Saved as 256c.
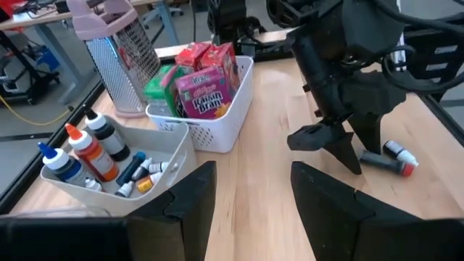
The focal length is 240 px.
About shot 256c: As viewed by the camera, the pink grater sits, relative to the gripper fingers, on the left.
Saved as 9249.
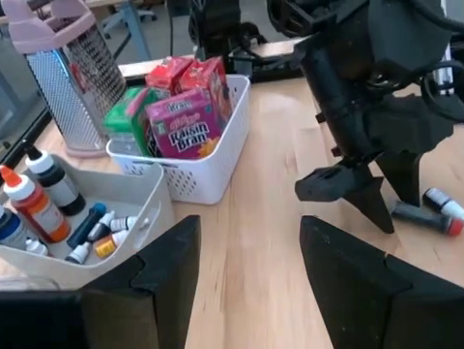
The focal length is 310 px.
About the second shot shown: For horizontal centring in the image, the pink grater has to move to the right.
